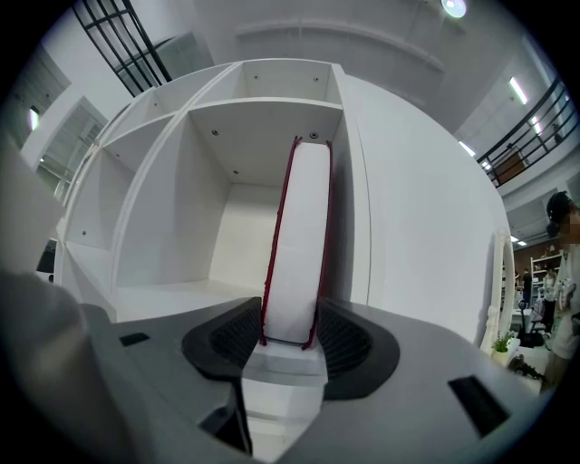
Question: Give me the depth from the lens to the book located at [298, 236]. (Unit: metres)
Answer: ~0.126 metres

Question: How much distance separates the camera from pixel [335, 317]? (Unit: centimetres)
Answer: ~8.2 centimetres

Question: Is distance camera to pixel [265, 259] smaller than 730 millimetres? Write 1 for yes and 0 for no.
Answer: 1

